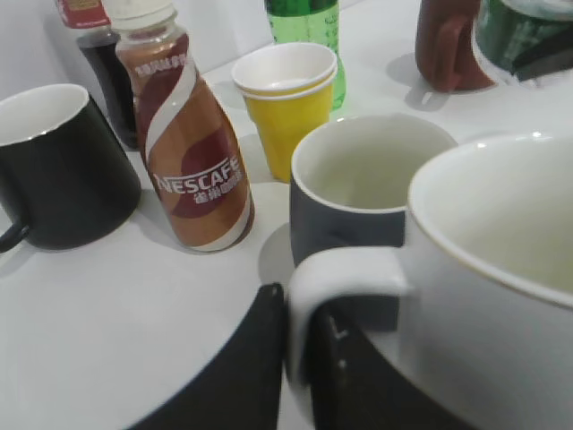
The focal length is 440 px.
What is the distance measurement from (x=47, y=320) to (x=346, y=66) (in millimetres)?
364

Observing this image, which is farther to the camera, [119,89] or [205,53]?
[205,53]

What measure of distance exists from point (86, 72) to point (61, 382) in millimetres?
313

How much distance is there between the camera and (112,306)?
0.262 meters

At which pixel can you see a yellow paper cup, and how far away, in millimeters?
(286,98), 277 millimeters

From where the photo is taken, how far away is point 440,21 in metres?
0.360

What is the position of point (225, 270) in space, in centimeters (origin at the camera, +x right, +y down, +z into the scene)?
(-3.8, 4.3, 27.0)

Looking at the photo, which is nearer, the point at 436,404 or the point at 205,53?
the point at 436,404

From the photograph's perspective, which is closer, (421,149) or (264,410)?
(264,410)

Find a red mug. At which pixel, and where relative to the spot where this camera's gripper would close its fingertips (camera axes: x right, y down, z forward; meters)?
[448,45], offset (0.128, -0.156, 0.235)

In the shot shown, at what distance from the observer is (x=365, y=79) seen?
0.443 m

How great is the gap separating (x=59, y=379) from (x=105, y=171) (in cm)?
13.3

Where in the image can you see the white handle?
[345, 278]

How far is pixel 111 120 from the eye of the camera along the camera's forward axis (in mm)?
390

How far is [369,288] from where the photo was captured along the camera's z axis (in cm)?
9.4

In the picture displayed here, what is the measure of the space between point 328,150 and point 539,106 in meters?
0.227

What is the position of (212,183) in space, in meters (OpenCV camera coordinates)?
(-0.042, -0.010, 0.251)

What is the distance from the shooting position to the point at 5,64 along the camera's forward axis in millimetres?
390

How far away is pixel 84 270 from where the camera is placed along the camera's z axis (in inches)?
11.42

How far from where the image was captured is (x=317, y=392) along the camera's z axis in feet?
0.308
